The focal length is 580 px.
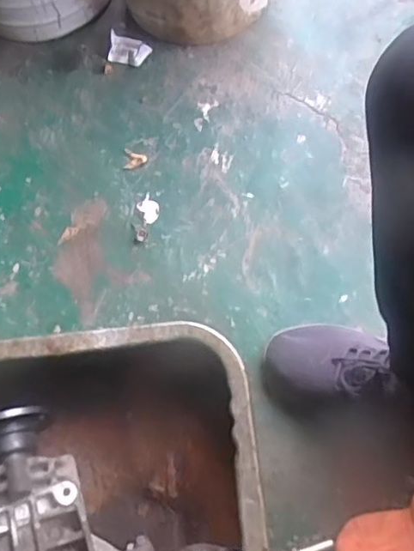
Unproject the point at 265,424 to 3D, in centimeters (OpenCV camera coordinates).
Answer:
(6.6, 16.6, 68.8)

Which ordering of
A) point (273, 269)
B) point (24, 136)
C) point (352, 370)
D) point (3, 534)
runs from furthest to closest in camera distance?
point (24, 136), point (273, 269), point (352, 370), point (3, 534)

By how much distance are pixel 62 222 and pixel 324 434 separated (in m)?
0.428

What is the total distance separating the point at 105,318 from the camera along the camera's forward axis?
2.457ft

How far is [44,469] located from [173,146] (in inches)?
18.36

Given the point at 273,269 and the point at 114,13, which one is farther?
the point at 114,13

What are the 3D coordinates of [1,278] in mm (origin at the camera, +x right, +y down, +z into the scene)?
(-272, 2, 774)

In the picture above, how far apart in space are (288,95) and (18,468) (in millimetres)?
607

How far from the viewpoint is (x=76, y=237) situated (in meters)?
0.787

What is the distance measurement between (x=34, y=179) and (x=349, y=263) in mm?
451

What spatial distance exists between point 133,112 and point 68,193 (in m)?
0.161

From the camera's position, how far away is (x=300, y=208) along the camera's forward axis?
79.3 centimetres

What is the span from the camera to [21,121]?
853 mm

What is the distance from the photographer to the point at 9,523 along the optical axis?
54.7 centimetres

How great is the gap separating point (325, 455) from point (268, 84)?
521mm

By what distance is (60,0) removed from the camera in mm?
841

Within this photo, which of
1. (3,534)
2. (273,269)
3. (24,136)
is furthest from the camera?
(24,136)

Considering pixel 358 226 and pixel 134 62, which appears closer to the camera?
pixel 358 226

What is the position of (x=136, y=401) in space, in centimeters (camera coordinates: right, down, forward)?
(-7.9, 13.6, 66.5)

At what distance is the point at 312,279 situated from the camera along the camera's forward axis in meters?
0.760

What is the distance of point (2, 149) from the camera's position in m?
0.831

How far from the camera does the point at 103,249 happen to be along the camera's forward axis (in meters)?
0.783
